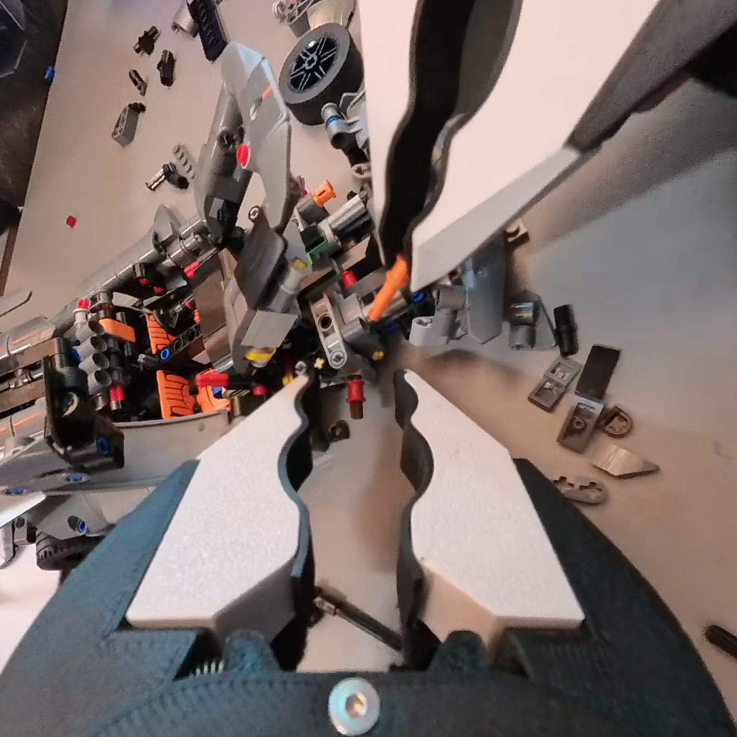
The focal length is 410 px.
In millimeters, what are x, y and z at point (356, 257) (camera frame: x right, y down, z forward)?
(-5, -43, 173)

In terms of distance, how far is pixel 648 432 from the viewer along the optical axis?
0.123 m

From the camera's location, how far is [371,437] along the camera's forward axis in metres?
0.164

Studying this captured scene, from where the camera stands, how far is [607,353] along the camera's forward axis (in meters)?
0.132

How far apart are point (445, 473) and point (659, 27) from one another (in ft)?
0.256

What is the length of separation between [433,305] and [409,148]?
0.057m

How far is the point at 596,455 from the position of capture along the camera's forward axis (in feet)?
0.407

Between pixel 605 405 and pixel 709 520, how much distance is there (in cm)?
4.0

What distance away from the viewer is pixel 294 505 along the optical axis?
0.256 feet

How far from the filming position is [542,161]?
0.282 feet

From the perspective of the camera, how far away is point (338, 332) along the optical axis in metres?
0.151

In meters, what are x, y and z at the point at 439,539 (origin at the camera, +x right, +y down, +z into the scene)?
(0.013, 0.031, 0.072)

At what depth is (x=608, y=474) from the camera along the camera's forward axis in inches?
4.89

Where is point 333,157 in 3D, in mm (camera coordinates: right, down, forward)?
(-18, -102, 218)

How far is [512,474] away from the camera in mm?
88
